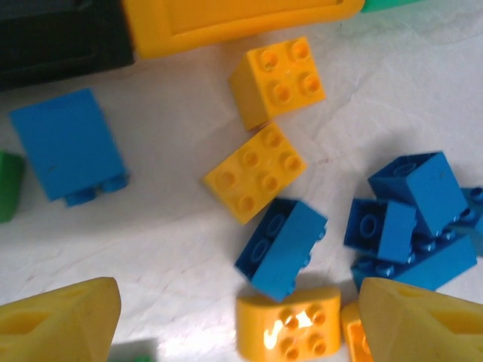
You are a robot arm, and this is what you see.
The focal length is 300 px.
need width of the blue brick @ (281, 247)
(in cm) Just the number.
3.6
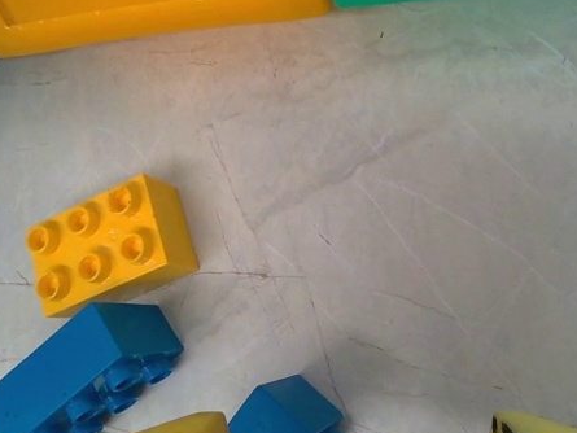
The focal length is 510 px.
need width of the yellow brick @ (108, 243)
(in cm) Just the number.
3.3
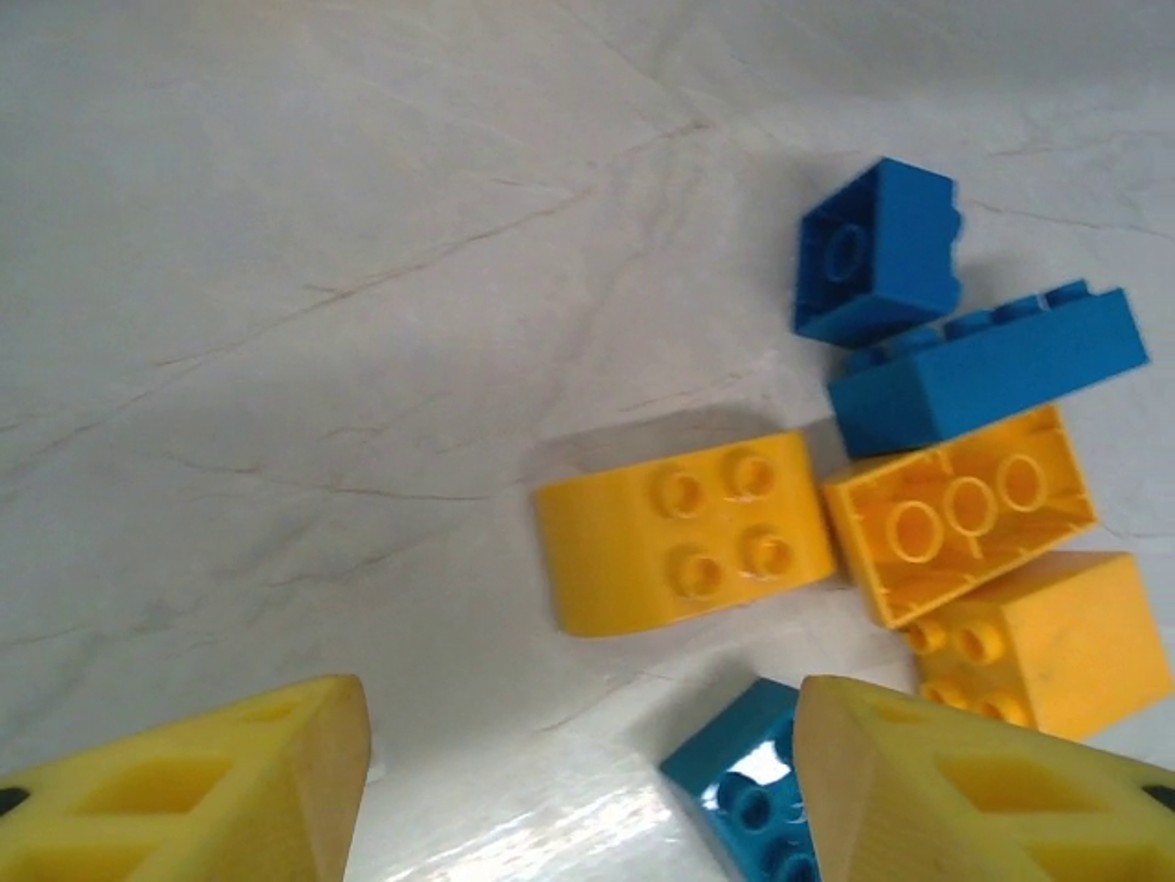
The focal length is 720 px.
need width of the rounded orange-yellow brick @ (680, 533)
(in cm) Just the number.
3.1
